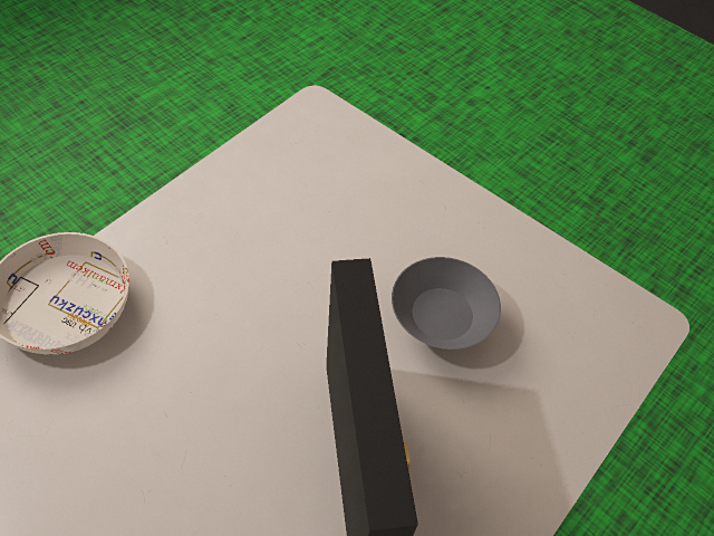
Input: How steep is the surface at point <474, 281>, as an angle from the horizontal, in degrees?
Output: 46
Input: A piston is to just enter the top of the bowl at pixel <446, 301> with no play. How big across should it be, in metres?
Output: 0.087
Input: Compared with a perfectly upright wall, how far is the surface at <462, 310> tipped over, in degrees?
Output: 90
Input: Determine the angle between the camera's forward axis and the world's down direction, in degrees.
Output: 36
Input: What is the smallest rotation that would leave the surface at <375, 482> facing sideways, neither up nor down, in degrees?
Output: 90
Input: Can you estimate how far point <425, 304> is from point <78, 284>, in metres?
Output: 0.288
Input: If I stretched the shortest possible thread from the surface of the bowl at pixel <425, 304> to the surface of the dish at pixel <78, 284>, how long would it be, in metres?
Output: 0.209
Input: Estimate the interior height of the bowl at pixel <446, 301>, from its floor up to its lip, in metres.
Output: 0.019
